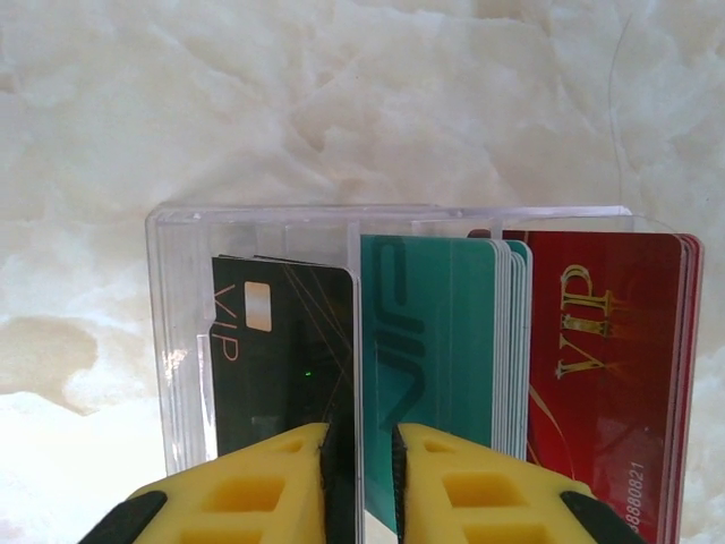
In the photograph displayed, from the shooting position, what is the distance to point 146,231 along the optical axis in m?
0.14

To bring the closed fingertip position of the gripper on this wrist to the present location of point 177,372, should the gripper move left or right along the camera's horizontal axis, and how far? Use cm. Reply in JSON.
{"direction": "left", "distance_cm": 6.0}

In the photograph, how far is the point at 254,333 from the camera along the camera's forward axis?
10.0 centimetres

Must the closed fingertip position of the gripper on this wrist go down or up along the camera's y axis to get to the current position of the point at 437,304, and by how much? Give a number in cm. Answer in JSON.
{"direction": "up", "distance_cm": 3.0}

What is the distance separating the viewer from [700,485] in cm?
21.9

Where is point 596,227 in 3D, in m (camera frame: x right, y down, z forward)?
(0.096, -0.020, 0.181)

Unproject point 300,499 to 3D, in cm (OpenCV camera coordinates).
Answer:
(-0.9, 3.1, 6.2)

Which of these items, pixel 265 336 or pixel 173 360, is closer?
pixel 265 336

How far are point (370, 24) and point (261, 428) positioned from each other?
12.8cm

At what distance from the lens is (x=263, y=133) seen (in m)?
0.14

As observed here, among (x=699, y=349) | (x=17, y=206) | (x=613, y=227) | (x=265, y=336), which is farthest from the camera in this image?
(x=699, y=349)

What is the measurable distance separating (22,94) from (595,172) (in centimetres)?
19.6

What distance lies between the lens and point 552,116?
16.9cm

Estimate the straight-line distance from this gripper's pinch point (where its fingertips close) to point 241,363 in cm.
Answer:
3.4

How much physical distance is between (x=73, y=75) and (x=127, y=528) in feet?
0.41

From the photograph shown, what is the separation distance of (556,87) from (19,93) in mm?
176

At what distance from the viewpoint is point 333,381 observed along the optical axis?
0.283 ft

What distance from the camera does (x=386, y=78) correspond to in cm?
14.9

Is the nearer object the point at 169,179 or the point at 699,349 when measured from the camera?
the point at 169,179

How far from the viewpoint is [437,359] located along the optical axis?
90 mm

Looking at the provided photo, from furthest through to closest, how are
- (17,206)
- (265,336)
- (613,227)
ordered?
1. (613,227)
2. (17,206)
3. (265,336)

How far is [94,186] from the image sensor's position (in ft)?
0.42

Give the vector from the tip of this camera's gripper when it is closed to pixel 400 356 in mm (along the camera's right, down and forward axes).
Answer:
(8, -18, 4)

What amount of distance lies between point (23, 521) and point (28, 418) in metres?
0.03

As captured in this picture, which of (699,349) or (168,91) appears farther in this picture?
(699,349)

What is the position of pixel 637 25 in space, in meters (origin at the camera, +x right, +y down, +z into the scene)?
(0.109, -0.100, 0.175)
